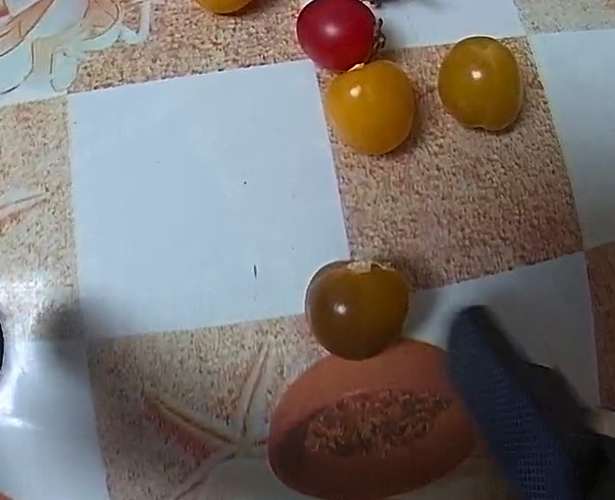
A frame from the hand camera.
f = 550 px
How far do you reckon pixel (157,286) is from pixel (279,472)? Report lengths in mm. 55 millimetres
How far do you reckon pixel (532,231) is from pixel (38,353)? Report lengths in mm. 130 millimetres
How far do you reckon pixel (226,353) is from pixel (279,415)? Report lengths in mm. 20 millimetres
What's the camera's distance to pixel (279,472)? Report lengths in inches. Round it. 5 inches
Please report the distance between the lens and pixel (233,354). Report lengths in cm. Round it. 13 centimetres
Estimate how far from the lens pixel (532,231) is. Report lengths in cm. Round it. 14 centimetres
